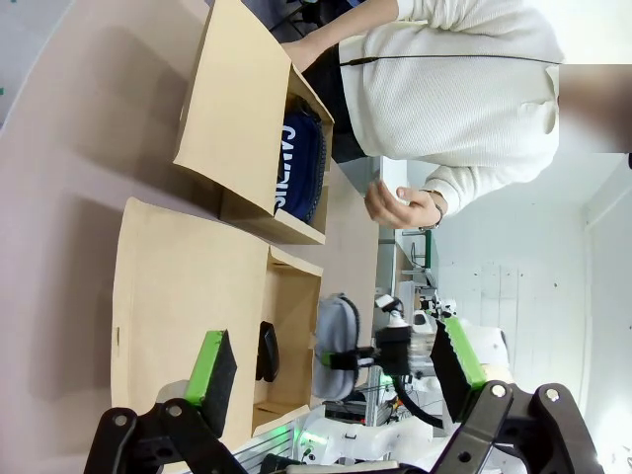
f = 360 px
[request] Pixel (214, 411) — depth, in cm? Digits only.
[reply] 10.8
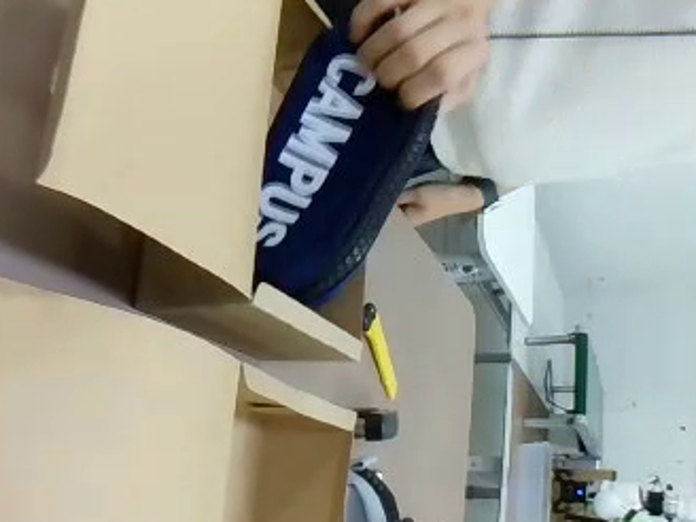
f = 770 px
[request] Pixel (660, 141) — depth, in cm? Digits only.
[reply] 82.7
